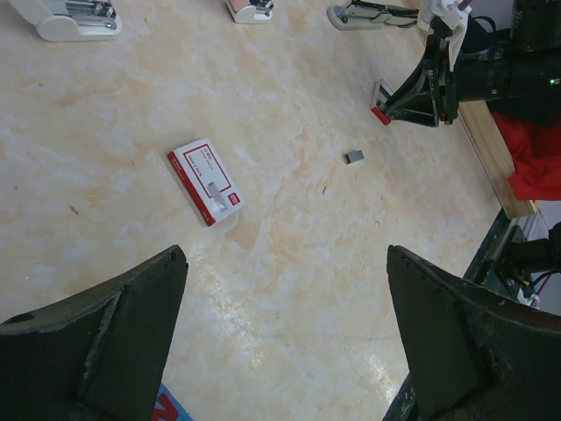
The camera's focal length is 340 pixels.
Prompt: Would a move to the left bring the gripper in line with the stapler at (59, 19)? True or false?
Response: true

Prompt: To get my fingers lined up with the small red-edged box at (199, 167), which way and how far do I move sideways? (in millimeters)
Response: left: 73 millimeters

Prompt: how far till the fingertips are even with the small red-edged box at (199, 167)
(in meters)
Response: 0.129 meters

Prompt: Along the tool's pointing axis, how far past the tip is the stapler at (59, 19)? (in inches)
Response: 6.8 inches

